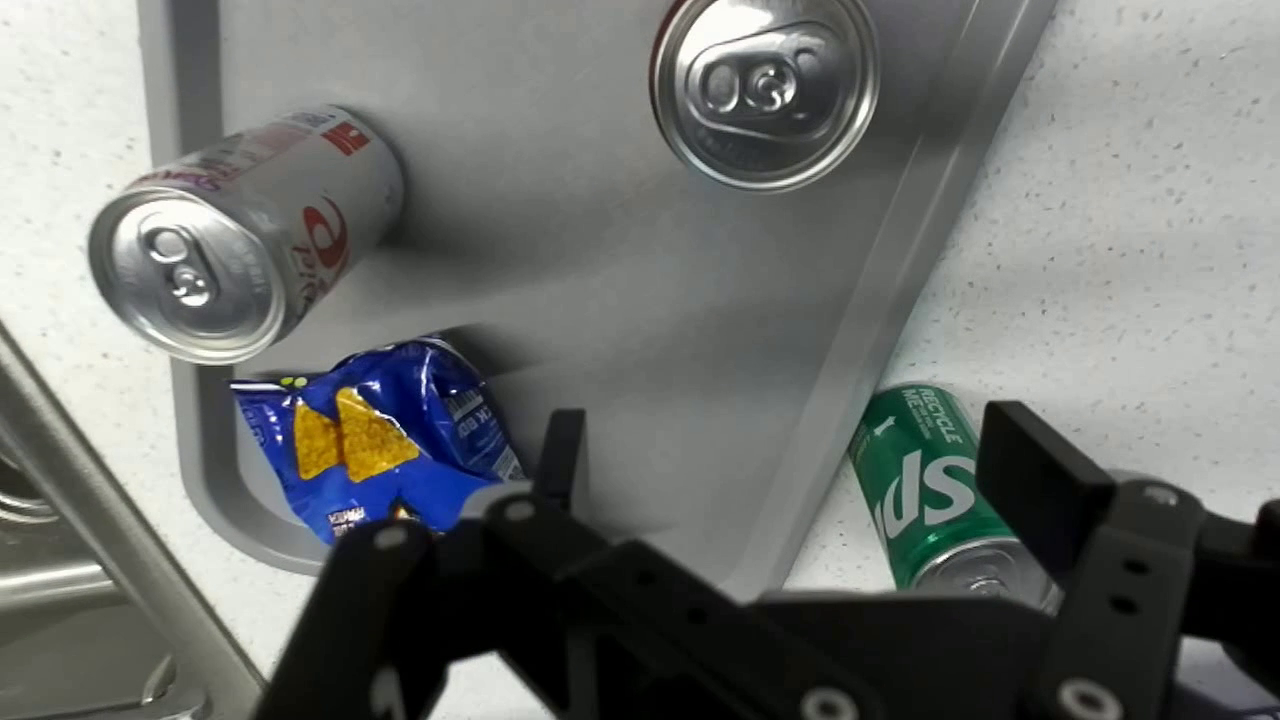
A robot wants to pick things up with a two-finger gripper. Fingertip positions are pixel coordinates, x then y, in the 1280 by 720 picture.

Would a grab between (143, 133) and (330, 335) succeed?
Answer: Yes

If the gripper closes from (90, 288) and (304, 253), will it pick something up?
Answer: No

